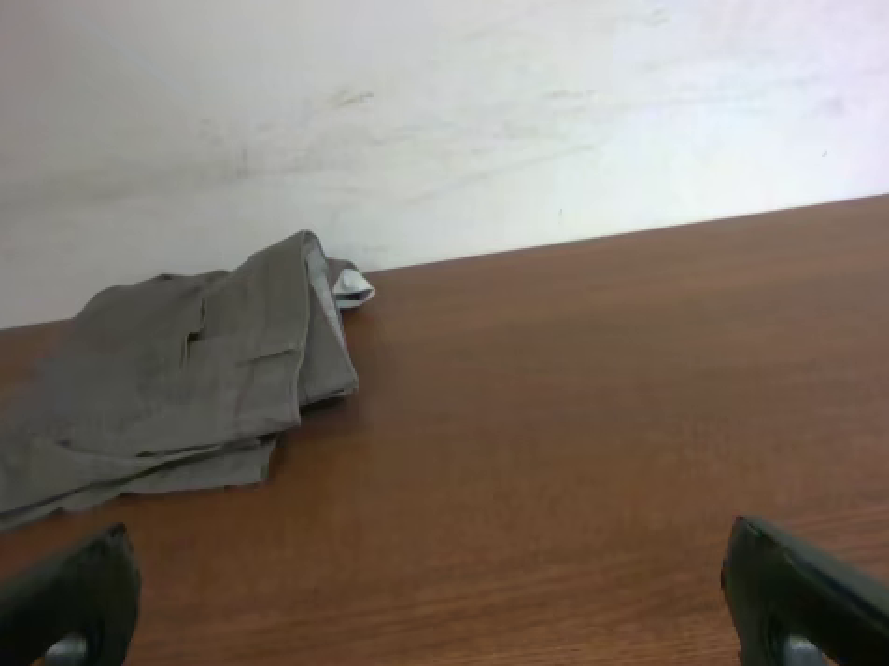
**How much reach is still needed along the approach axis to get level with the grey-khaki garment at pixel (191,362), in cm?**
31.0 centimetres

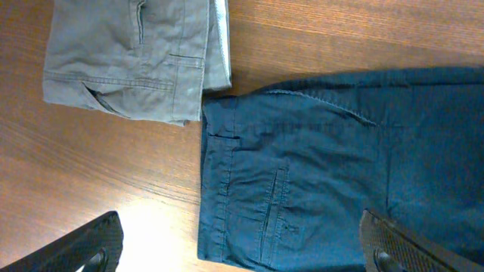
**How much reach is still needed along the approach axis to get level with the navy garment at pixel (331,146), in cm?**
20.6 centimetres

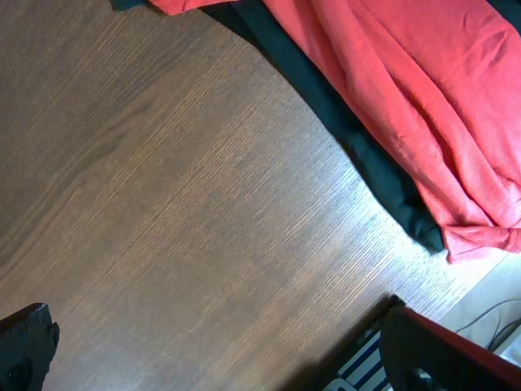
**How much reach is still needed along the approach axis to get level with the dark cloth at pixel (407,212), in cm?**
24.4 centimetres

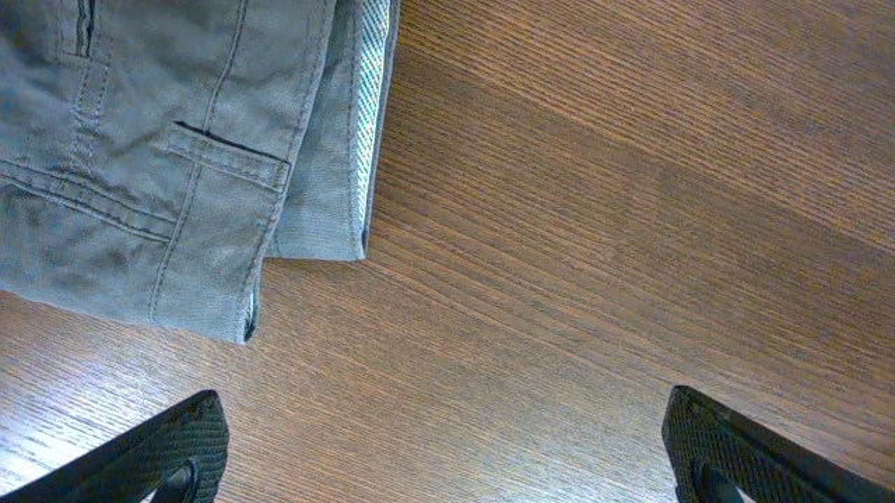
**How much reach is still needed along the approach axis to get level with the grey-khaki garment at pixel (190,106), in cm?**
10.6 centimetres

